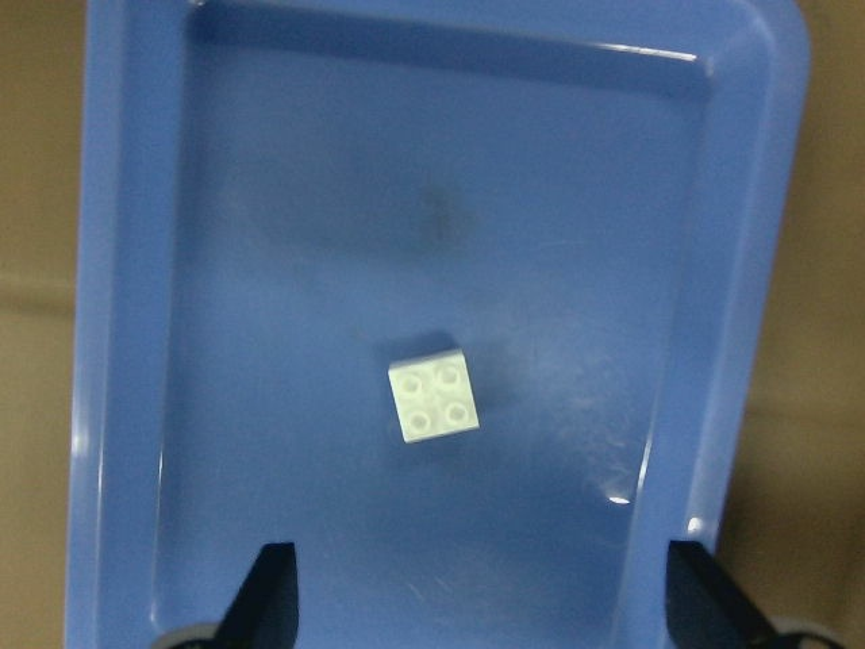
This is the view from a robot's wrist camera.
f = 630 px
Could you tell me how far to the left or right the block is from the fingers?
15 mm to the left
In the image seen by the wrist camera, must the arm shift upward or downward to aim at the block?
up
